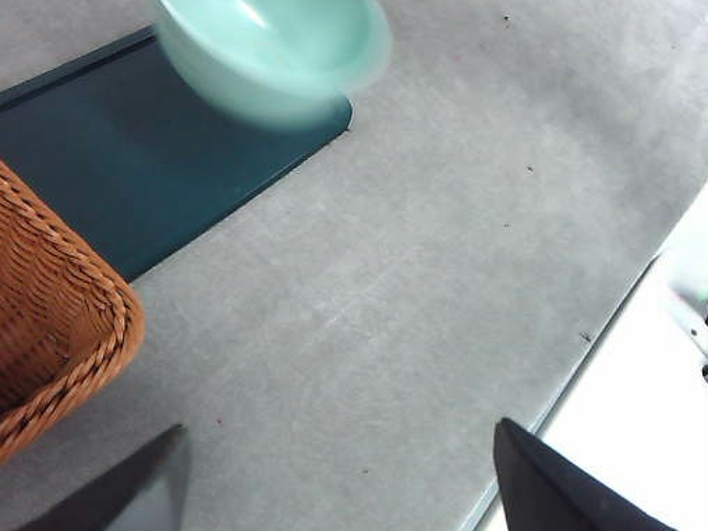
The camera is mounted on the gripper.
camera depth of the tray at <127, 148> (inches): 17.5
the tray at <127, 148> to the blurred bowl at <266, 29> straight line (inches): 5.0
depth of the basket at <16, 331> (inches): 13.9
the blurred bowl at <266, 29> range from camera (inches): 17.1
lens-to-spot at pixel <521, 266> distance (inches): 19.6
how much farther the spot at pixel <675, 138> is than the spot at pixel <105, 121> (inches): 7.8
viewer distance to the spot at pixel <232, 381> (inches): 15.0
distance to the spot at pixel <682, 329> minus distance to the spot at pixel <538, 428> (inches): 3.1
